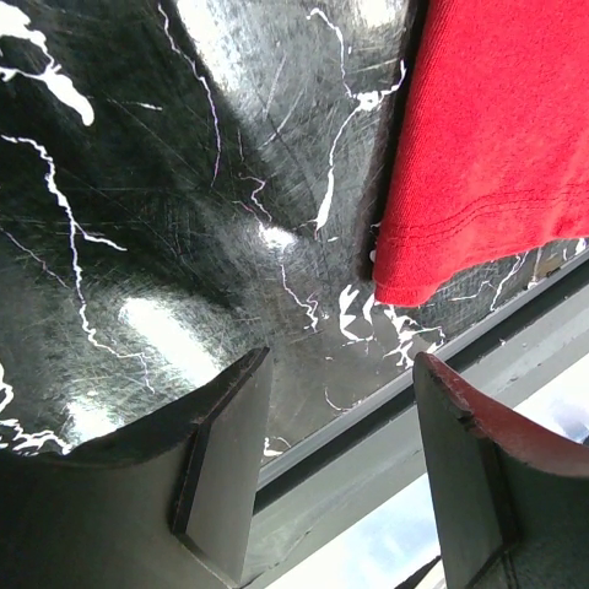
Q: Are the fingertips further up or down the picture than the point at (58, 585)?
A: up
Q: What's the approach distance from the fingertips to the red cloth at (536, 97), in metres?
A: 0.064
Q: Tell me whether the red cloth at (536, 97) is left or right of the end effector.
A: right
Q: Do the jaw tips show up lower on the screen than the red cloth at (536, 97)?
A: yes
